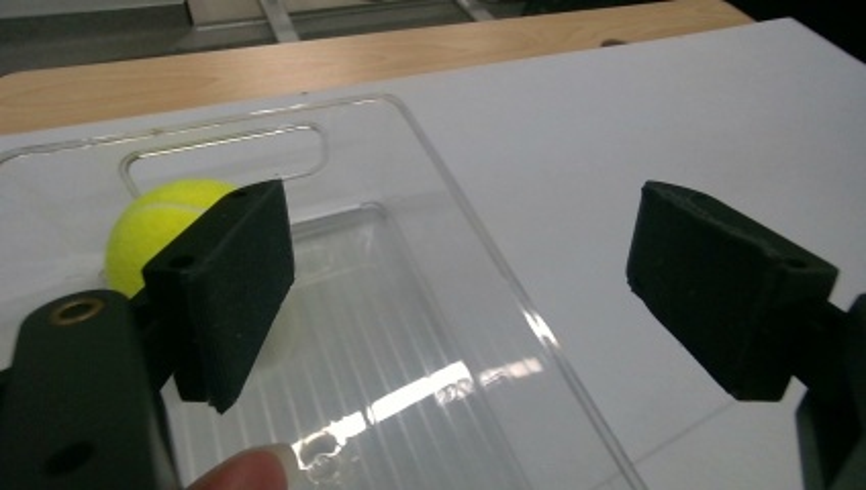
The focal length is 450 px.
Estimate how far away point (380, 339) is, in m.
0.214
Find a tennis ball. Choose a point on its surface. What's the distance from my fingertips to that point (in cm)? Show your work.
Where the fingertips would meet: pixel (452, 226), depth ≈ 10.8 cm
Tennis ball: pixel (164, 211), depth ≈ 15.8 cm
Ahead = object depth − fingertip depth = 15.8 − 10.8 = 5.0 cm
Right of the fingertips ≈ -10.1 cm
Down from the fingertips ≈ -0.8 cm
Total distance = √(ahead² + right² + down²) = √(5.0² + (-10.1)² + (-0.8)²) = 11.3 cm
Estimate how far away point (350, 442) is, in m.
0.183
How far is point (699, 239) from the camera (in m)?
0.083
